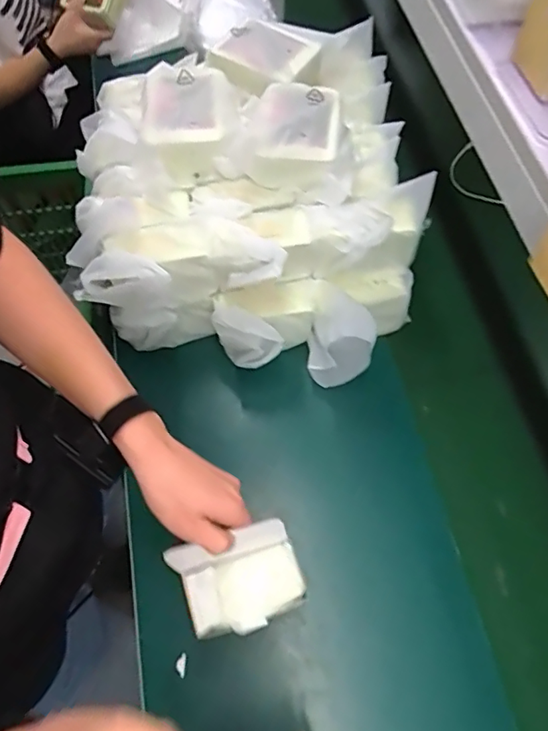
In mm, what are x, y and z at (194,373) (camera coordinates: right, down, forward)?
(-128, 13, 828)

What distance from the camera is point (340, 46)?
802 millimetres

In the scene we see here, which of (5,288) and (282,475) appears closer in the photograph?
(5,288)

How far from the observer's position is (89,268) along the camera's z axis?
64.7 cm

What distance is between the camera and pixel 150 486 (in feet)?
1.47

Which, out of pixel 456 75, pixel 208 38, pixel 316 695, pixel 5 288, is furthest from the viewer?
pixel 208 38

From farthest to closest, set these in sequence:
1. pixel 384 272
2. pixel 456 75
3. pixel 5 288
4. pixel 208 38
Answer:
pixel 208 38
pixel 384 272
pixel 456 75
pixel 5 288

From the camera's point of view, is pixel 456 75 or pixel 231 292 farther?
pixel 231 292

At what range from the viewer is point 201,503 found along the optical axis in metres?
0.45

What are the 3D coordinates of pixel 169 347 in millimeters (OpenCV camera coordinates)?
(-171, -30, 841)

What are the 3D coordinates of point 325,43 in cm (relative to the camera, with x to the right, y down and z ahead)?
(7.7, -48.2, 77.0)

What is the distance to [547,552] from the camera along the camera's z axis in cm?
71.0

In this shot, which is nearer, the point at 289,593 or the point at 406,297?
the point at 289,593

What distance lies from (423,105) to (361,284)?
520 millimetres

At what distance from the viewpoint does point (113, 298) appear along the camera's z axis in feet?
2.22

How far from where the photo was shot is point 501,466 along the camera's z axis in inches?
30.14

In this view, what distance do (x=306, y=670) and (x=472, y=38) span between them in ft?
2.38

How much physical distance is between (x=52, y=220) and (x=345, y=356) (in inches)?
26.47

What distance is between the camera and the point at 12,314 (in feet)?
1.49

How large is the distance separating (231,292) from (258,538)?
0.38 meters

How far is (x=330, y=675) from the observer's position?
0.65 metres

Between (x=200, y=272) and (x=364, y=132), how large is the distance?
1.053 ft

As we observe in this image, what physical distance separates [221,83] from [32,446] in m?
0.55
